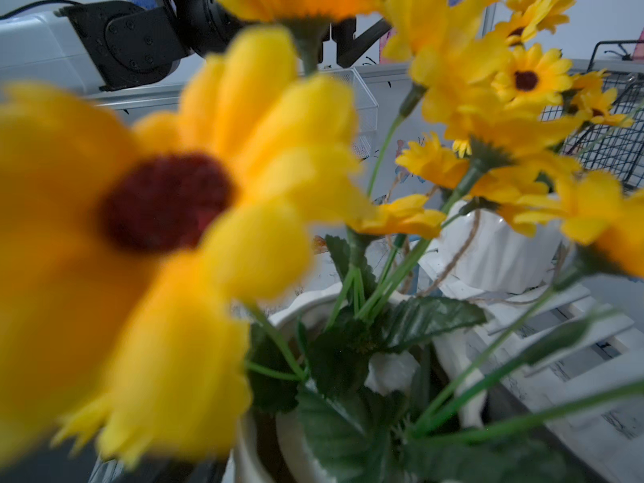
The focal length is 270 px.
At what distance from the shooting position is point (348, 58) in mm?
253

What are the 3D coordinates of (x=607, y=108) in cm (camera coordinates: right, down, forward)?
(18.5, -8.0, 15.6)

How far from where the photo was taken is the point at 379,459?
61 millimetres

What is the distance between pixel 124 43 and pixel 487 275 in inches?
13.70

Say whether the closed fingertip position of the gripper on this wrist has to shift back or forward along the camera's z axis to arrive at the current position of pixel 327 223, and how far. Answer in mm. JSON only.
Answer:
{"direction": "back", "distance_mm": 40}

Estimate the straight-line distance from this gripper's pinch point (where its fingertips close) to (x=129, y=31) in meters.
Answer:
0.305

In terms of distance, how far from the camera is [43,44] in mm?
237

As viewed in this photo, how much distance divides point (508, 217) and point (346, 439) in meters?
0.079

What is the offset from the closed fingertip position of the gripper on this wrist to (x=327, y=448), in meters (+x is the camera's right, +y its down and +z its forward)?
(-0.009, -0.003, -0.029)

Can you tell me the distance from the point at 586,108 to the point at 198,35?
12.14 inches

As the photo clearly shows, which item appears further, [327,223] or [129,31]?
[129,31]

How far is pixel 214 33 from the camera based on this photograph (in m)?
0.250

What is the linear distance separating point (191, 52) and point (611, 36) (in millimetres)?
579

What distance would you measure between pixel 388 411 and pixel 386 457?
0.59 inches

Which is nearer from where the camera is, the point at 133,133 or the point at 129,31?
the point at 133,133

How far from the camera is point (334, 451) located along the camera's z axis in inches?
2.54

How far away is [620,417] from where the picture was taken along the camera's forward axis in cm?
35.2

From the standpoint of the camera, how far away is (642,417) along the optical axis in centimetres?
34.7

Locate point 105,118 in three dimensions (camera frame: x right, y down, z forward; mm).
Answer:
(-45, -24, 62)

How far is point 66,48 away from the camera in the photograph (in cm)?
24.0

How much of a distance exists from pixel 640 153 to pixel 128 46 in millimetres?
628

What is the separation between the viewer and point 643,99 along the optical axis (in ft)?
1.000

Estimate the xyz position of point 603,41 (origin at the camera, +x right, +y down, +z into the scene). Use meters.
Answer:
(0.434, -0.288, 0.372)
